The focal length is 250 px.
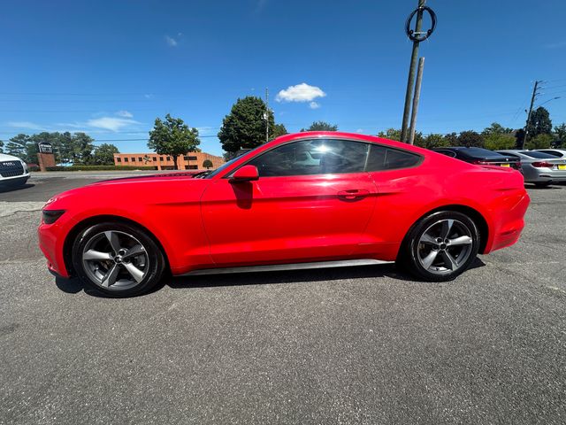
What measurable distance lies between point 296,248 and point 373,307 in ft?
2.72

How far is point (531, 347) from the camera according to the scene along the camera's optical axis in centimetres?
168

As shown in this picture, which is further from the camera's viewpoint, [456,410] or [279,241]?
[279,241]

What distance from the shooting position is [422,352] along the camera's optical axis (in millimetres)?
1664

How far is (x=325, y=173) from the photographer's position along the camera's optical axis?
2299 mm

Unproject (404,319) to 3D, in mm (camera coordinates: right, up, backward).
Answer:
(975, -854, -1994)

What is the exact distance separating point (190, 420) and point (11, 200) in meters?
9.86

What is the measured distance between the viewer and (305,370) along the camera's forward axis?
5.07ft

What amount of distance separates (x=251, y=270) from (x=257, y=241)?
298 mm

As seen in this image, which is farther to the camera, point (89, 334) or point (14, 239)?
point (14, 239)

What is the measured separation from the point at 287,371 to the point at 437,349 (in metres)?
1.03

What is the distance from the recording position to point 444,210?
245 centimetres

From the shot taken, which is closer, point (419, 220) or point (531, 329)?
point (531, 329)

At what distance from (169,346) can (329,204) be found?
1665 millimetres

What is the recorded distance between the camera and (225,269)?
2.37m

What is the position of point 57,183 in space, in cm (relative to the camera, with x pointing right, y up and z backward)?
(-1098, 140, -1209)

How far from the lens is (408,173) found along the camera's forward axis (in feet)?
7.84

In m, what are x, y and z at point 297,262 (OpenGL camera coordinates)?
(0.14, -0.48, -2.40)

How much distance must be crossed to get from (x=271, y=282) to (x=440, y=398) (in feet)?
5.20

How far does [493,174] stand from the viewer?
2516mm

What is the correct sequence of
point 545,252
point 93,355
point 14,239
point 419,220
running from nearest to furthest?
1. point 93,355
2. point 419,220
3. point 545,252
4. point 14,239

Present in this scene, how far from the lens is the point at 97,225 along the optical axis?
7.29ft

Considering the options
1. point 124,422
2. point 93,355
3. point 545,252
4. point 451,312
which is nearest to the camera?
point 124,422
